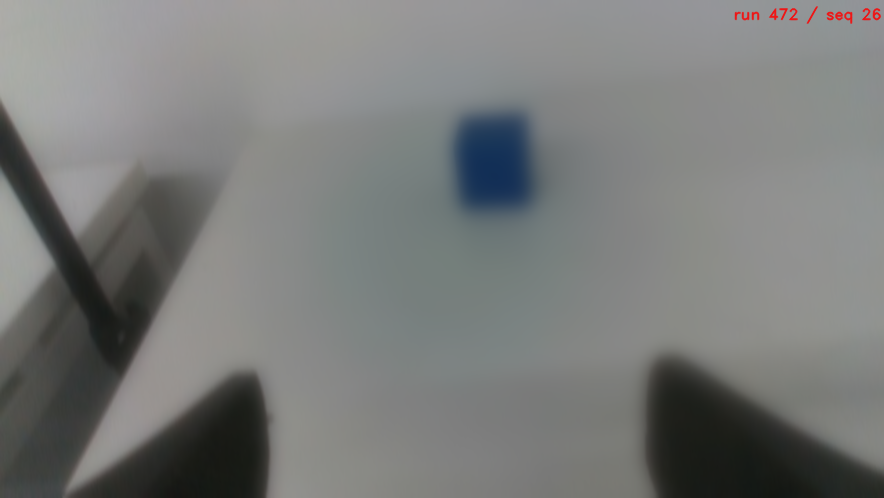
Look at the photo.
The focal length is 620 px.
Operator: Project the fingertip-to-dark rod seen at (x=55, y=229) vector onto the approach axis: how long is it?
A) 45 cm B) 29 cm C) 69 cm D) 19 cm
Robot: B
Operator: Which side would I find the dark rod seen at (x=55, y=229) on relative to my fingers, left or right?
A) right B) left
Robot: B
